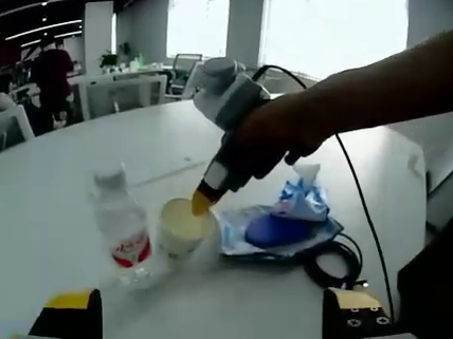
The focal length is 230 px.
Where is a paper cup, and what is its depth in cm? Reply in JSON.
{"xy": [183, 230], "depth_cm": 24.8}
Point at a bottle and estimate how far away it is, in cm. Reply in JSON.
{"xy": [120, 214], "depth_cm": 18.8}
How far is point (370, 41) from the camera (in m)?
1.573
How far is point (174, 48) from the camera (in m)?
3.889
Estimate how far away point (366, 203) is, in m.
0.478
